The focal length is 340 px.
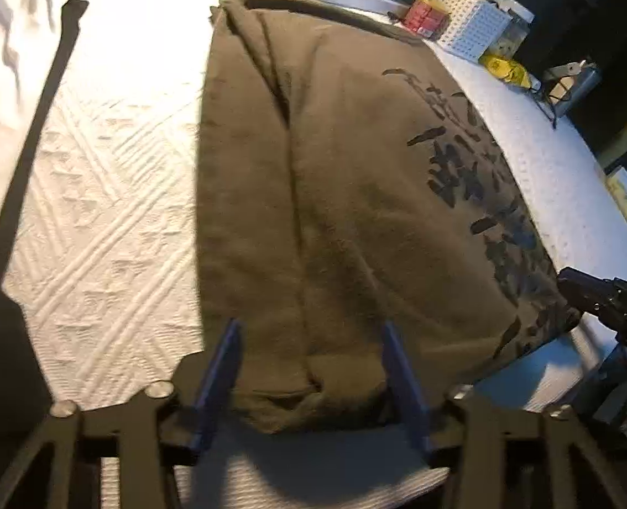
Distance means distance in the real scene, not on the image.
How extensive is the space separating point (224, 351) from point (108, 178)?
101mm

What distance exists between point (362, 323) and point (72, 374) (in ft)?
0.375

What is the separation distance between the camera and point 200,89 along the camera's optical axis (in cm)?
18.4

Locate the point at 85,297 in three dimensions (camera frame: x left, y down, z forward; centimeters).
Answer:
(8.7, 1.7, 10.8)

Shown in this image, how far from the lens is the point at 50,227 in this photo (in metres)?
0.112

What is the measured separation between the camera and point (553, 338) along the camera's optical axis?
0.183 meters

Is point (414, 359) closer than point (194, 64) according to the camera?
Yes

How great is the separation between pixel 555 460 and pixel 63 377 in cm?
14.7

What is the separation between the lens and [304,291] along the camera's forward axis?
5.36 inches

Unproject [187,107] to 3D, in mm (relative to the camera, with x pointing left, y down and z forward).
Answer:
(72, -84, 172)

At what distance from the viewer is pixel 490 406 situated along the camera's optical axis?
7.0 cm

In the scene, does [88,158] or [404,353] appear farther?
[88,158]

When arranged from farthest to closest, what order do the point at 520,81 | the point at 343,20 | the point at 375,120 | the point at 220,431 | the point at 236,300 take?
the point at 520,81 > the point at 343,20 > the point at 375,120 > the point at 236,300 > the point at 220,431

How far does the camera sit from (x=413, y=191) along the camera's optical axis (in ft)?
0.556

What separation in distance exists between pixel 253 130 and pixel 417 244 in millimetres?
102

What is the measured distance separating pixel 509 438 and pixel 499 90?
0.560 meters

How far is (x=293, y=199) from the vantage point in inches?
6.15

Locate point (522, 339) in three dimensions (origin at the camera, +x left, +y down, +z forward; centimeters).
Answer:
(-11.4, 4.8, 15.6)

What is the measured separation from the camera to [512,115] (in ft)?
1.351

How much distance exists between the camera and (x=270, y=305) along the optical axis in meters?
0.131

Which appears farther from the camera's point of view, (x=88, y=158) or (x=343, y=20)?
(x=343, y=20)

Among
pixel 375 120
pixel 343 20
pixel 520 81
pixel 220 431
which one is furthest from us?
pixel 520 81

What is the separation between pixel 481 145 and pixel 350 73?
12.2cm
